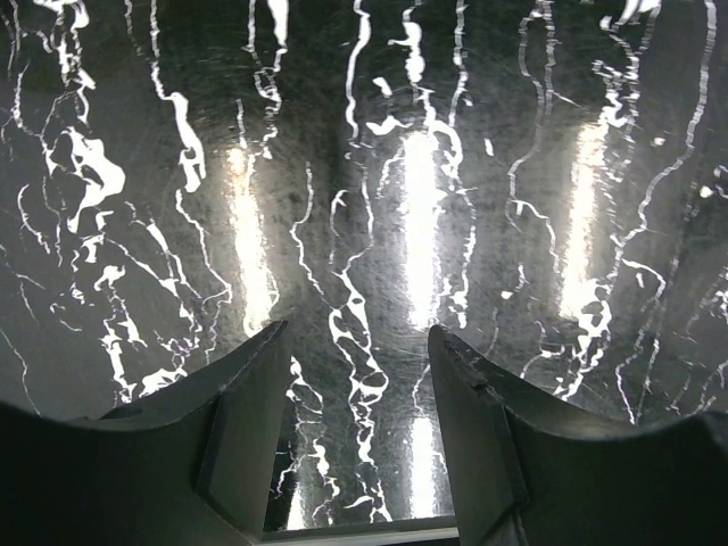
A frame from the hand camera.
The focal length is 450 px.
Q1. what's the real distance pixel (61, 347) to pixel (113, 181)
[A] 118 mm
[B] 251 mm
A1. [A]

Q2. So how far away from us is pixel (314, 476) in this picture?
[A] 336 mm
[B] 212 mm
A2. [A]

Q3. How much larger is the depth of pixel (61, 347) than that of pixel (330, 107)?
[A] 27 mm
[B] 42 mm
A3. [B]

Q4. Is pixel (389, 471) or pixel (365, 27) the nearer one?
[A] pixel (365, 27)
[B] pixel (389, 471)
A4. [A]

Q5. Does pixel (113, 181) sit beyond the 300 mm mark from the camera?
[A] Yes
[B] No
A5. [B]

Q6. Let me know the depth of pixel (498, 361).
[A] 896 mm
[B] 525 mm
[C] 180 mm
[D] 308 mm
A6. [D]

